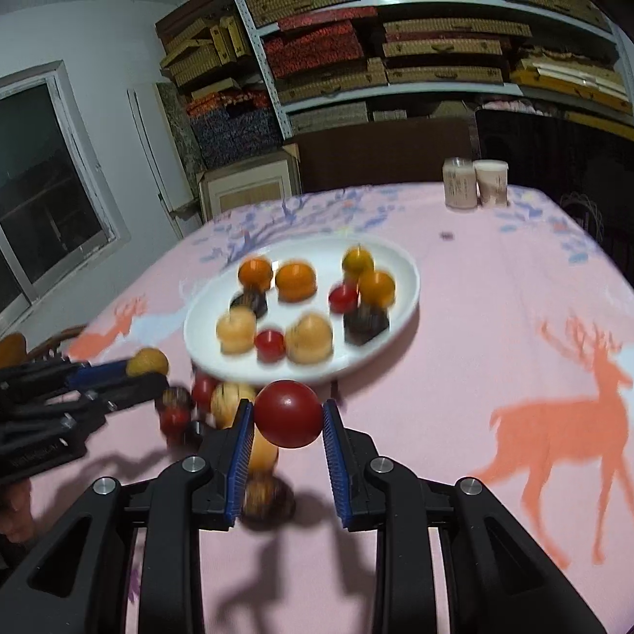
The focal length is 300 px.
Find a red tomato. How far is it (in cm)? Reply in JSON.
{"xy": [287, 410], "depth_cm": 11.4}
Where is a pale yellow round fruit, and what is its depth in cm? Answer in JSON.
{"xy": [149, 360], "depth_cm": 17.4}
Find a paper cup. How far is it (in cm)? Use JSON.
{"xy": [491, 172], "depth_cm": 38.8}
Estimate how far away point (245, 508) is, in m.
0.16
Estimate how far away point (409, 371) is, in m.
0.23
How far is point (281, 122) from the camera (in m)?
1.26
